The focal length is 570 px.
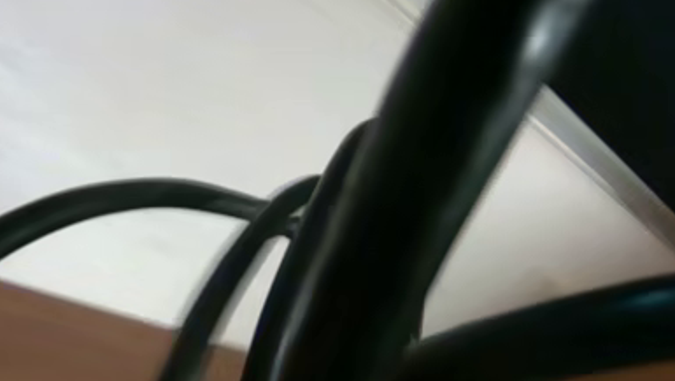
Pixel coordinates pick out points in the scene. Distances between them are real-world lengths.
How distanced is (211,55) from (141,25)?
0.163ft

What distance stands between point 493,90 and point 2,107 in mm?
389

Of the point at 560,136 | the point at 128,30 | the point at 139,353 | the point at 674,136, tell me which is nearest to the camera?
the point at 128,30

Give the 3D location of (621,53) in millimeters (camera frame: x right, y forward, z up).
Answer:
(252, 563, 121)

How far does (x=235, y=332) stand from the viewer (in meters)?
0.590

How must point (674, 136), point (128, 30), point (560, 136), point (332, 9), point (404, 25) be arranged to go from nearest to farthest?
point (128, 30), point (332, 9), point (404, 25), point (560, 136), point (674, 136)

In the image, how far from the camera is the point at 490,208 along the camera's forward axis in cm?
57.6

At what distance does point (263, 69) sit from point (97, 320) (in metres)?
0.282

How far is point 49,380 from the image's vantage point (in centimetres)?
41.7

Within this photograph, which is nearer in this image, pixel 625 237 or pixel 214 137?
pixel 214 137

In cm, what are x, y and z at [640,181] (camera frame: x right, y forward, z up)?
(34.2, 70.6, 0.7)

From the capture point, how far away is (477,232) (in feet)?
1.953

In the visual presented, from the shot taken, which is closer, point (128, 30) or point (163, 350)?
point (128, 30)

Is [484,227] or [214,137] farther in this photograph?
[484,227]

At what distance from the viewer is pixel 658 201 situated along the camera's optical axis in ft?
2.435

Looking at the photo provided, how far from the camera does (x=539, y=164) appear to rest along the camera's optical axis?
55.4cm

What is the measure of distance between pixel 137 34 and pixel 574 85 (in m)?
0.405

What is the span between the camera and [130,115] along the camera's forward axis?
389mm

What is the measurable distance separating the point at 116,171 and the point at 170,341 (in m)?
0.211

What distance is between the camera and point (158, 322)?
54.5 centimetres

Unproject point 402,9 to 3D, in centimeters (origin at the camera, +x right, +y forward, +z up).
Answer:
(4.2, 40.8, 12.2)

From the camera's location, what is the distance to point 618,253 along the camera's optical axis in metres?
0.700

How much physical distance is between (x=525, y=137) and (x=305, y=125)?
20.4 centimetres
